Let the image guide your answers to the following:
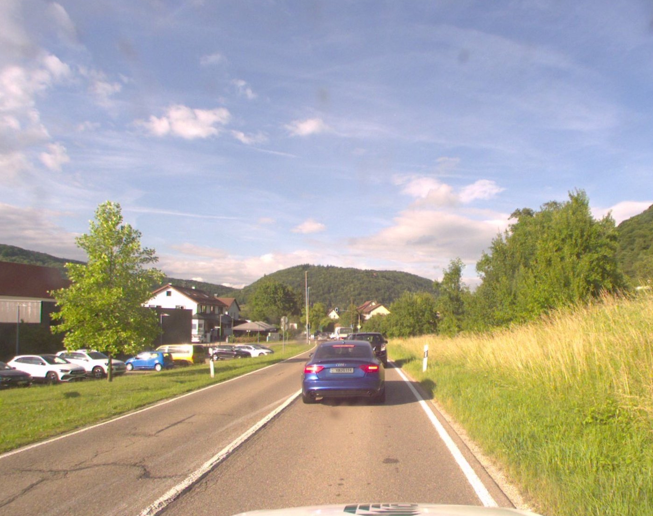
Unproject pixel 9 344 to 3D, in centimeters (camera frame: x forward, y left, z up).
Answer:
(3796, 2456, -688)

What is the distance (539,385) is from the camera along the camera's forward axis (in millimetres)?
8423

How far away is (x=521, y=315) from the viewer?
19.4 m

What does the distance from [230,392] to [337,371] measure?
4.23 metres

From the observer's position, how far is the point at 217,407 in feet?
31.4

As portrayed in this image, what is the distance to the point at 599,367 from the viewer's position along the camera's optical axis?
7770 millimetres

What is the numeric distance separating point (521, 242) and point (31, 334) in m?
36.7

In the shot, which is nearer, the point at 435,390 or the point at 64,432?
the point at 64,432

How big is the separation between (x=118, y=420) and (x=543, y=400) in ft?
26.0

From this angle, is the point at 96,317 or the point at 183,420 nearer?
the point at 183,420

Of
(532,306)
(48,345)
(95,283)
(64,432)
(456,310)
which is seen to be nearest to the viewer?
(64,432)

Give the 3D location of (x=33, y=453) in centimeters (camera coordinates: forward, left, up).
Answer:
(620, 388, -260)

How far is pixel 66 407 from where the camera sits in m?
12.0

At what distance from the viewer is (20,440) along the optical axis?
7.05 metres

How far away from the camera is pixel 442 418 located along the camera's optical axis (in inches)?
296

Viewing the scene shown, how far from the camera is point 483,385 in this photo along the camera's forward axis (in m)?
9.92

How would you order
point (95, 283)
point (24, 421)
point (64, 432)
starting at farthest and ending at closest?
point (95, 283) → point (24, 421) → point (64, 432)

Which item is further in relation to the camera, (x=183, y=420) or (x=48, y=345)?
(x=48, y=345)

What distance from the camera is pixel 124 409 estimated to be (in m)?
9.65

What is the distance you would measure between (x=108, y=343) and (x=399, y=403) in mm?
14805

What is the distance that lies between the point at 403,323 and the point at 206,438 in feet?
167

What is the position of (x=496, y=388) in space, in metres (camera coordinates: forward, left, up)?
(9.17, -3.70, -2.74)

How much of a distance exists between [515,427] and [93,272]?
19289 millimetres
